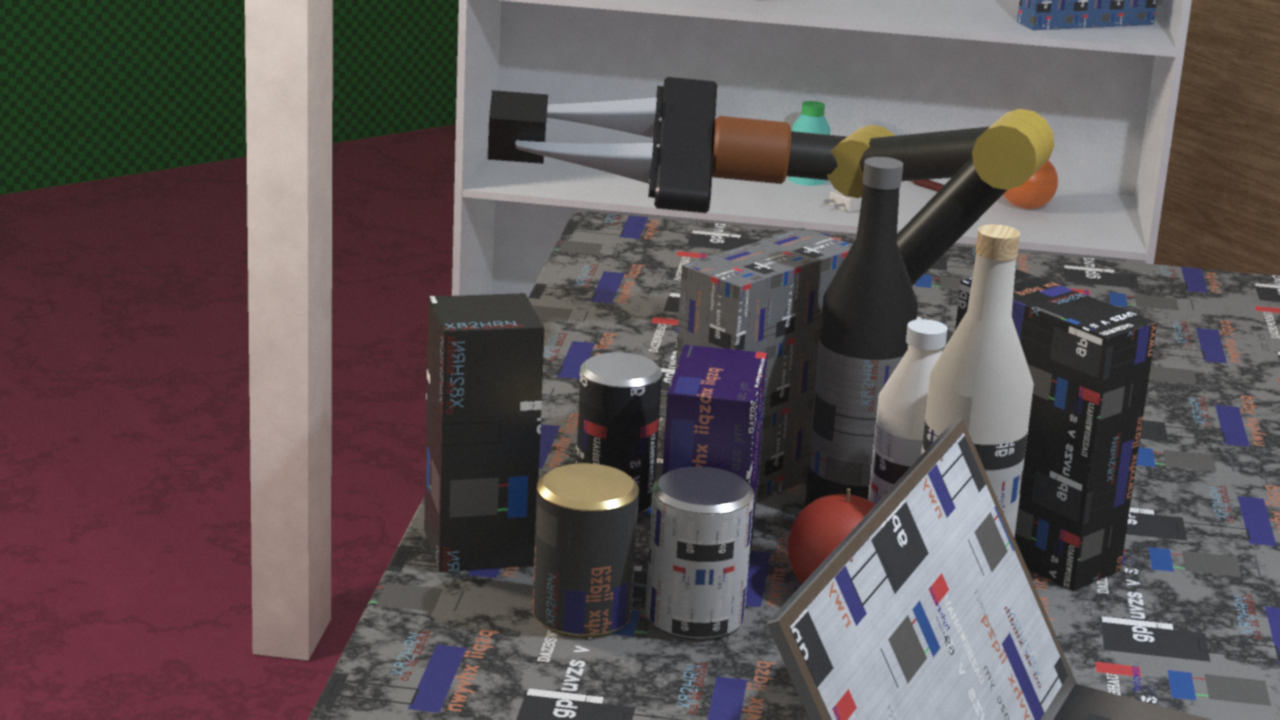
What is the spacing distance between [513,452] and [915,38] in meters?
1.422

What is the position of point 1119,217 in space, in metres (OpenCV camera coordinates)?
(0.613, -0.182, 2.957)

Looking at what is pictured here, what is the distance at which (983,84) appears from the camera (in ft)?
9.902

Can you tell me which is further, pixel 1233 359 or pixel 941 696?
pixel 1233 359

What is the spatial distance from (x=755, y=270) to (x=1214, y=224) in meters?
2.806

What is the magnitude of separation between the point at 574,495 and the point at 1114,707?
408mm

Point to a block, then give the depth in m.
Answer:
[516, 125], 2.054 m

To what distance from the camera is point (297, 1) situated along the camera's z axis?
9.782ft

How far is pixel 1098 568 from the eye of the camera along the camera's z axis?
5.953 ft

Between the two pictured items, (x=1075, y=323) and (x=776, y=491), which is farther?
(x=776, y=491)

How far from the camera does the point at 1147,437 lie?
2.091m

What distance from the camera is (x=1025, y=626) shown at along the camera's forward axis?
63.08 inches

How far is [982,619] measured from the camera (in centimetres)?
154.9

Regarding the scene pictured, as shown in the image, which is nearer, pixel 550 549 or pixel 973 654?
pixel 973 654

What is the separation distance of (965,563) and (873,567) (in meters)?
0.132

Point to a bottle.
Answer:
(860,340)

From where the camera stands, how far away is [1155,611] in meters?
1.778

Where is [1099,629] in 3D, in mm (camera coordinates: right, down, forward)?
(347, 204, 1747)

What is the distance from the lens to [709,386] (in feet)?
5.669
